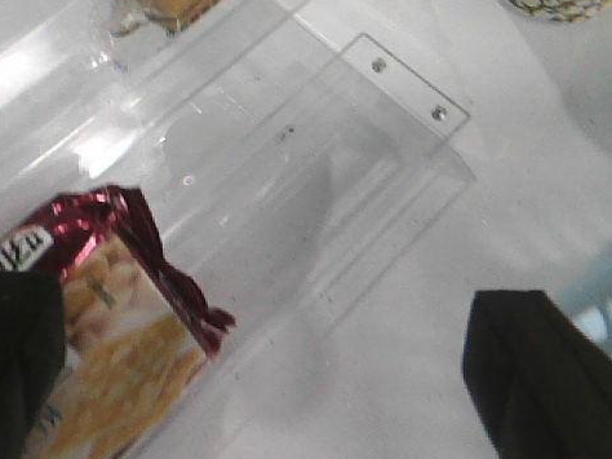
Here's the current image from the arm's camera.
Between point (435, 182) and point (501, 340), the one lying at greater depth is point (435, 182).
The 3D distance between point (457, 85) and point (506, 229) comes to 9.5 cm.
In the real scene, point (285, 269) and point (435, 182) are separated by 10.1 cm, point to point.
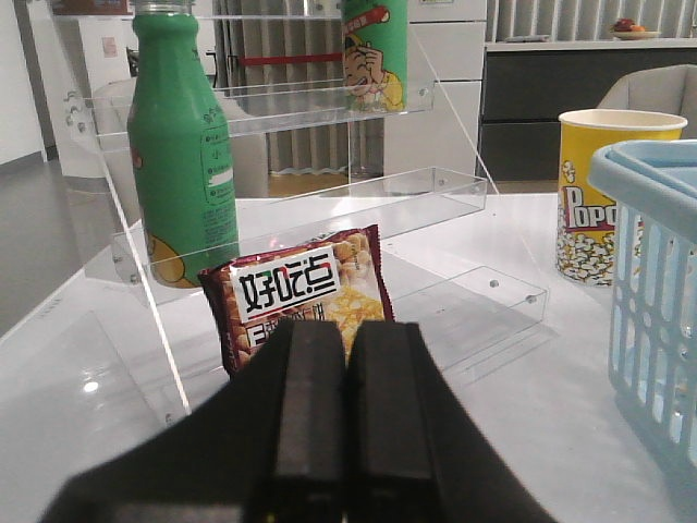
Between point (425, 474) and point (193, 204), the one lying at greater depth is point (193, 204).
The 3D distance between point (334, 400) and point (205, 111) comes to 30.0 cm.
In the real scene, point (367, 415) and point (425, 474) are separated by 1.4 cm, point to point.
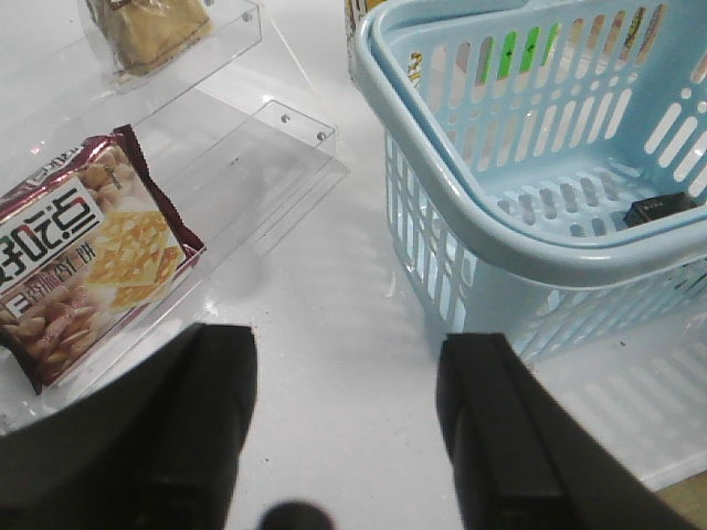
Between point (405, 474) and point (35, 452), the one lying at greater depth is point (405, 474).
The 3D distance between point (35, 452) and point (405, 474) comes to 31.4 cm.
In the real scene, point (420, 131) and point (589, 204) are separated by 27.8 cm, point to point.
